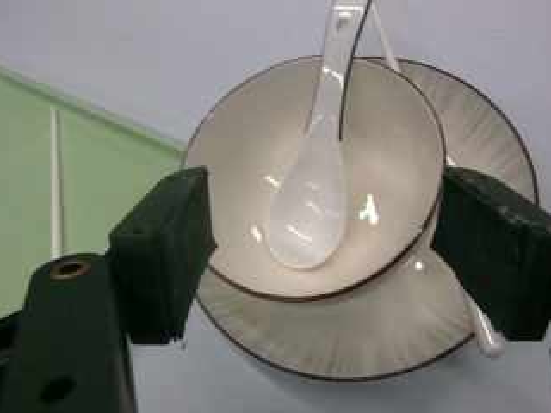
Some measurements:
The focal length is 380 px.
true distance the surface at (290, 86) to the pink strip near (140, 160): pink strip not visible
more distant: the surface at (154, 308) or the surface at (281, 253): the surface at (281, 253)
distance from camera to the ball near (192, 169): ball not visible
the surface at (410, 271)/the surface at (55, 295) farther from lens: the surface at (410, 271)
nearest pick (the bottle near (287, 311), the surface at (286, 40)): no bottle visible
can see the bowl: yes
